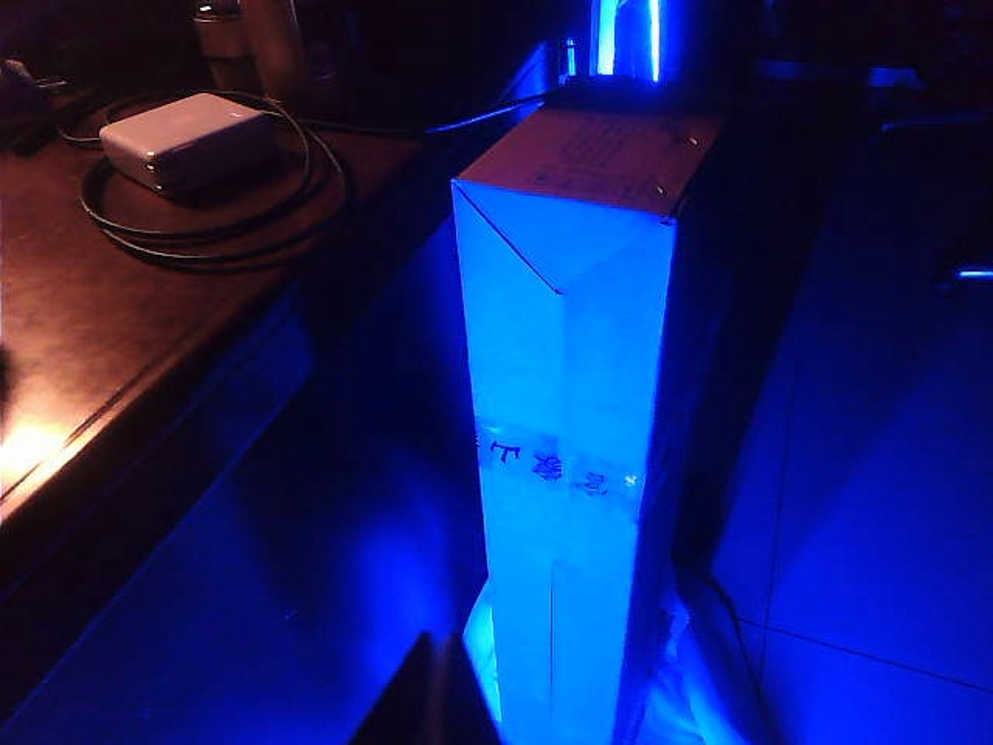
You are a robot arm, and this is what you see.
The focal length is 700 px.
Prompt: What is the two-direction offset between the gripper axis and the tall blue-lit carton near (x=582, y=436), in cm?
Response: It's 4.9 cm right and 16.8 cm down.

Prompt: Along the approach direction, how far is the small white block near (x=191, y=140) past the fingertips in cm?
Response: That'd be 35.8 cm.

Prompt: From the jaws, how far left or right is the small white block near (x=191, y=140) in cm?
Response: Should be 18.2 cm left.

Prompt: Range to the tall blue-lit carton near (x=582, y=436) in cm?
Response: The depth is 41.4 cm.

